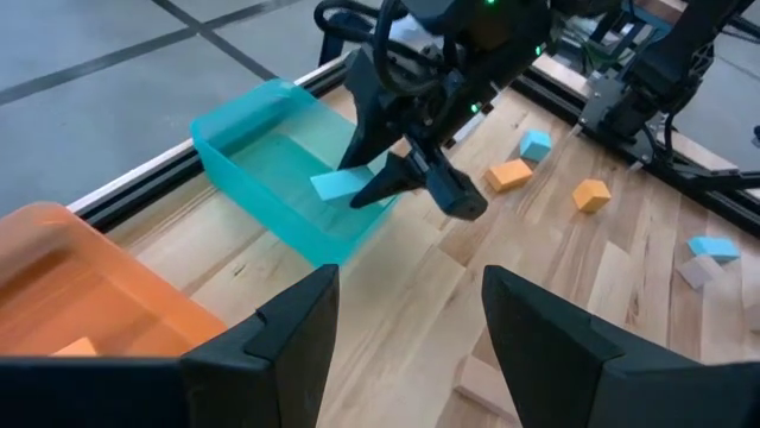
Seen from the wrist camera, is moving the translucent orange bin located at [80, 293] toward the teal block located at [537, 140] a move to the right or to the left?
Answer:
right
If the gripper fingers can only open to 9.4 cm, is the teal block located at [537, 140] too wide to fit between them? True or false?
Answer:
false
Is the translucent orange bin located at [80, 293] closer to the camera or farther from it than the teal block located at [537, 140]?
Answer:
closer
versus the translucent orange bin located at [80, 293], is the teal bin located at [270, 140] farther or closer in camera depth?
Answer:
farther
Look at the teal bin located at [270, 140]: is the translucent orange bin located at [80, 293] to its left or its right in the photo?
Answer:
left
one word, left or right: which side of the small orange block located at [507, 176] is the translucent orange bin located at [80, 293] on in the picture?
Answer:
left
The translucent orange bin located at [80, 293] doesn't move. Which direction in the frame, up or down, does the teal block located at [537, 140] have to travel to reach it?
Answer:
down
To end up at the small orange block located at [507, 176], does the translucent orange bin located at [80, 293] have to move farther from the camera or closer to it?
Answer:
farther
